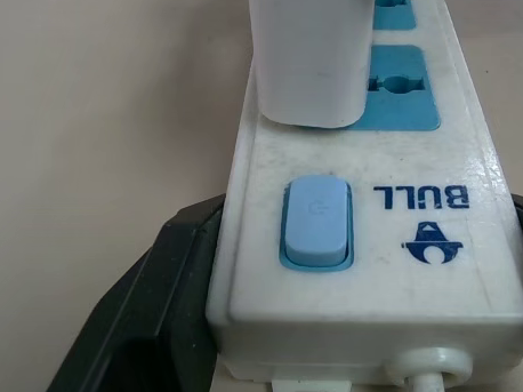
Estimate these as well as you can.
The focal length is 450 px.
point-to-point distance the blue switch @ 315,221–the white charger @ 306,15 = 0.04m.
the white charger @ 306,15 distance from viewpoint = 0.08m.
